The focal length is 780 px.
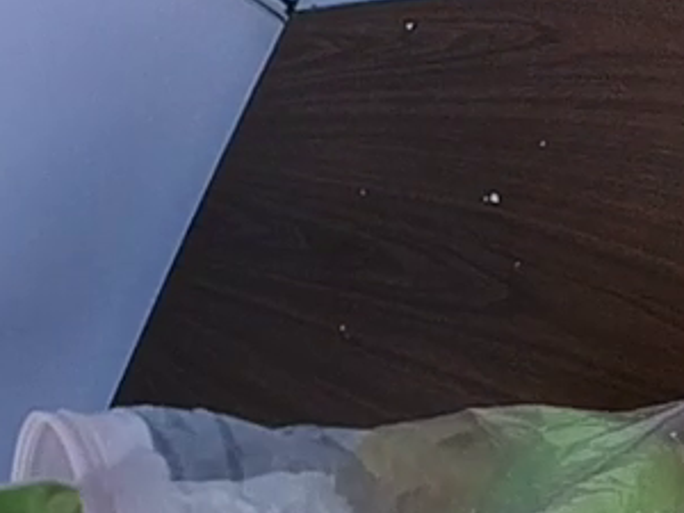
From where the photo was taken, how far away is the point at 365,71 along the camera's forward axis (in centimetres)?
65.8

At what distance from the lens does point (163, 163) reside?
0.81 meters

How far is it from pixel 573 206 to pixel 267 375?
10.55 inches

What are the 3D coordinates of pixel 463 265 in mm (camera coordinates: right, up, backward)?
(78, -5, -493)

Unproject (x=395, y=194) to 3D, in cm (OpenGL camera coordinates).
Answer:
(3.9, 4.5, -56.8)

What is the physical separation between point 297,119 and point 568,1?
28.0 cm

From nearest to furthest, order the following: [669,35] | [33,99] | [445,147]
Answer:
[669,35], [445,147], [33,99]

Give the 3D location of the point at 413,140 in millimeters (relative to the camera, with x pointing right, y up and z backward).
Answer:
(54, 87, -576)

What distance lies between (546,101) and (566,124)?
0.092 ft

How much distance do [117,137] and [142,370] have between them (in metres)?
0.24

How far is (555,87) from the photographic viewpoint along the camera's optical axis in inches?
19.59

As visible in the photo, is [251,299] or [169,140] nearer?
[251,299]

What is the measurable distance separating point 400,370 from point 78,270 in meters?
0.41

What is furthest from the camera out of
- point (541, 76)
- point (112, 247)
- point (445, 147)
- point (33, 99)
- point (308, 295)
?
point (112, 247)

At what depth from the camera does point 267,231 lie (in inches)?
26.25

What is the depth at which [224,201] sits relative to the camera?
73.8 cm

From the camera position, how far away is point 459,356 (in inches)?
18.34

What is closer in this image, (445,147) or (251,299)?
(445,147)

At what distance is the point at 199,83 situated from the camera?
827 millimetres

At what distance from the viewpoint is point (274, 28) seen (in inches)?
34.21

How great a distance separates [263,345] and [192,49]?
1.236 feet

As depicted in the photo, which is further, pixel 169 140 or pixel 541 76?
pixel 169 140

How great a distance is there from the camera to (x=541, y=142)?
0.49m
